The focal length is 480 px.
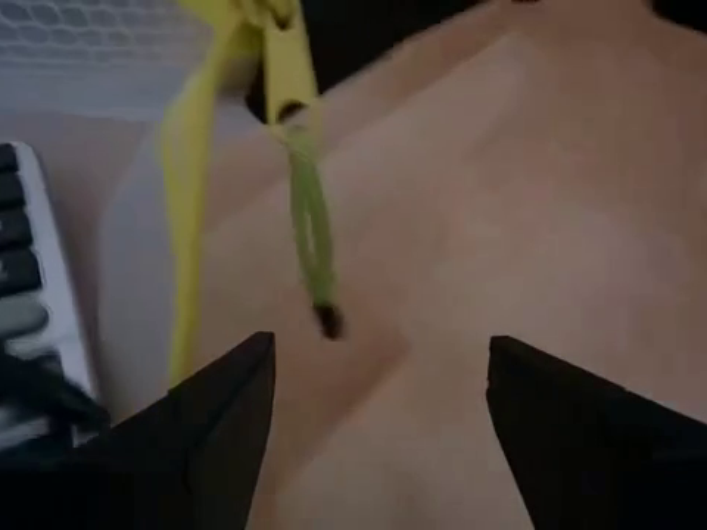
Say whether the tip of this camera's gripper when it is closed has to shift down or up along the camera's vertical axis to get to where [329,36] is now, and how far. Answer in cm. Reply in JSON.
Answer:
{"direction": "up", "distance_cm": 7.0}

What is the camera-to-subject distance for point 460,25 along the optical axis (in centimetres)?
30.1

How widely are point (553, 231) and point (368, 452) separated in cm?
12.0

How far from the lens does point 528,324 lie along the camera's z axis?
0.575ft

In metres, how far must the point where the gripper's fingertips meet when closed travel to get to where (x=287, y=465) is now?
0.059

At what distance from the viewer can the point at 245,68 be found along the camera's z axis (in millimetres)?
101

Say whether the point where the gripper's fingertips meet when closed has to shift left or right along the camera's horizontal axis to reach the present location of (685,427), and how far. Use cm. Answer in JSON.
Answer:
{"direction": "right", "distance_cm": 3.9}

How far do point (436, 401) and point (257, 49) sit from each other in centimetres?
12.1

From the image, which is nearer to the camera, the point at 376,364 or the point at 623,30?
the point at 376,364

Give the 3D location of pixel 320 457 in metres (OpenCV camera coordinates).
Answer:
(-0.010, 0.060, 0.148)

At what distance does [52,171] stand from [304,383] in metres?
0.144

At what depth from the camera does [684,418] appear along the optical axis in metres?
0.065

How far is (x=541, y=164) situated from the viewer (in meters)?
0.229

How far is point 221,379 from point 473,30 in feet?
0.957

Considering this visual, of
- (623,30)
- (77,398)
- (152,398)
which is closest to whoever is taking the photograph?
(77,398)

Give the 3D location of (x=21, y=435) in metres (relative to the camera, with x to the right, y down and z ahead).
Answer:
(-0.078, 0.040, 0.107)

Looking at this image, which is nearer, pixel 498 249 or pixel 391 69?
pixel 498 249

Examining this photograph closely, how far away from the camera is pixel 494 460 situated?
15.4 centimetres

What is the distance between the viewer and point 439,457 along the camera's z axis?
153mm

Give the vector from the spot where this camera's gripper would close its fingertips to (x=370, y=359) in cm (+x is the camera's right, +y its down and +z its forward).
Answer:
(0.2, 1.3, 5.8)

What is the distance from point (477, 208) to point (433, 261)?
37mm

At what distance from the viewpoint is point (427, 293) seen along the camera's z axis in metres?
0.179

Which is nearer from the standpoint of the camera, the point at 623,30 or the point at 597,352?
the point at 597,352

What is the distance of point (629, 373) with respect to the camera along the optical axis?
16.8 centimetres

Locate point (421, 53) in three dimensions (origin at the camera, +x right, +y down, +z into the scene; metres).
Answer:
(0.039, -0.121, 0.276)

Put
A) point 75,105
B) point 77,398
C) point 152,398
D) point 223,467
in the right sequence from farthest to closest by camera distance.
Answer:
1. point 75,105
2. point 152,398
3. point 77,398
4. point 223,467

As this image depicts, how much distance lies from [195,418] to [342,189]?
15.1cm
